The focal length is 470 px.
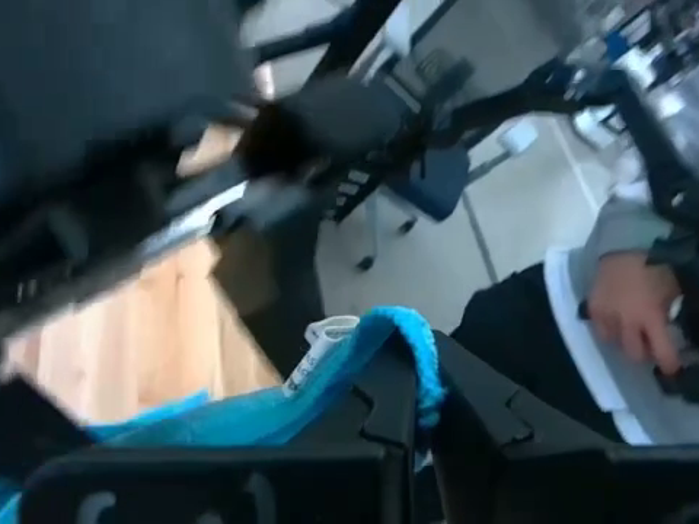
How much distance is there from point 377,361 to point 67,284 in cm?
8.4

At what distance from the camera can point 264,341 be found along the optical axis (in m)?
0.157

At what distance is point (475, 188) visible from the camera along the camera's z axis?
2.851m

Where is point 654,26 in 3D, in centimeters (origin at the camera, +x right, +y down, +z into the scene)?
(266.8, -205.7, 395.6)

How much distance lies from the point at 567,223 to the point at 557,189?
330mm

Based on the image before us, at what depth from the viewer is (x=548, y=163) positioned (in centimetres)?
367.8

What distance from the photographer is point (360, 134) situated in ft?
0.472

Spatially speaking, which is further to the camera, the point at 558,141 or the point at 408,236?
the point at 558,141

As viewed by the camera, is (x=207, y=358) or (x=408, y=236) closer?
(x=207, y=358)

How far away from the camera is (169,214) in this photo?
12.7cm

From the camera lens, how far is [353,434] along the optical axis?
6.0 cm

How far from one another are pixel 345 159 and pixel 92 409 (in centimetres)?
45.0

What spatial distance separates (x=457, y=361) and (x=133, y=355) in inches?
19.91

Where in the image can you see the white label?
(321, 338)

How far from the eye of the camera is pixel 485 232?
2.678m

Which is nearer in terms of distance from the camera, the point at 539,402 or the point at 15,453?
the point at 539,402

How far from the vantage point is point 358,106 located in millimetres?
149

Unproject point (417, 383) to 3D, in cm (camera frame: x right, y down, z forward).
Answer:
(1.2, 2.1, 7.9)
